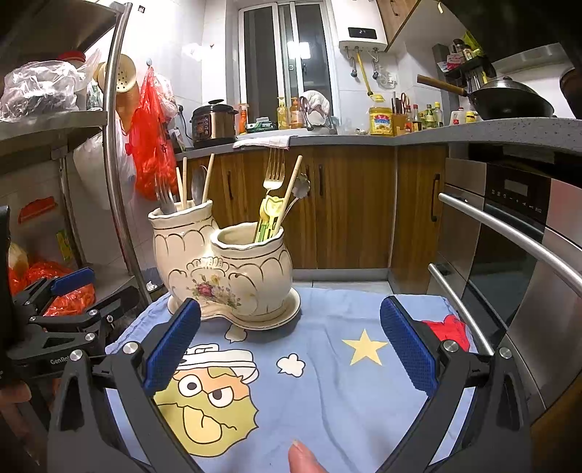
### Which is the far one, the spot at (234, 205) or the spot at (442, 291)?
The spot at (234, 205).

### Does the gap between the lens and the spot at (129, 280) exceed 30 cm?
Yes.

### The spot at (301, 149) or the spot at (358, 128), which one's closer?
The spot at (301, 149).

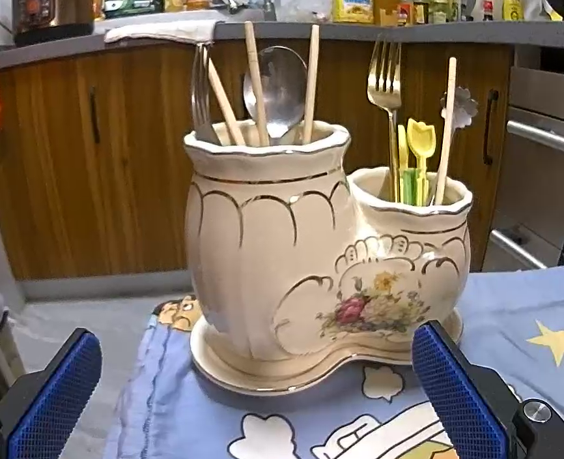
### Which is the far one, the spot at (208, 220) or the spot at (147, 206)?
The spot at (147, 206).

### Does the gap between the lens and the spot at (510, 34) exceed 100 cm?
No.

### The spot at (101, 53) or the spot at (150, 389), which one's closer?
The spot at (150, 389).

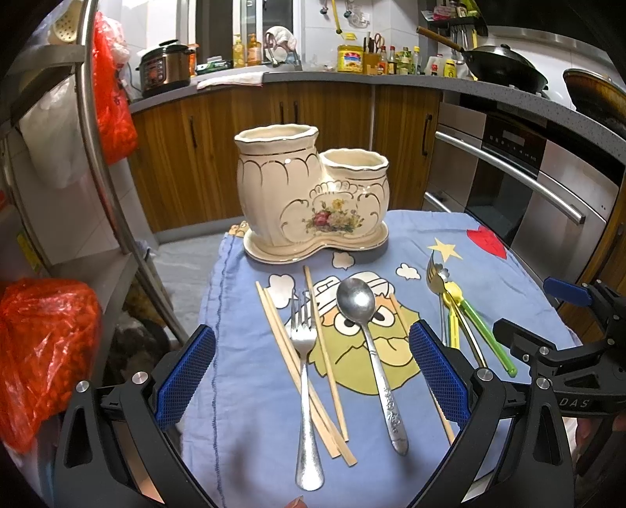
### Which is the far one, the spot at (249, 176) or the spot at (247, 409)?
The spot at (249, 176).

### Does the gap between the lens and the spot at (283, 417) exceed 7 cm?
Yes.

### The spot at (453, 106) or the spot at (150, 181), which one's closer?
The spot at (453, 106).

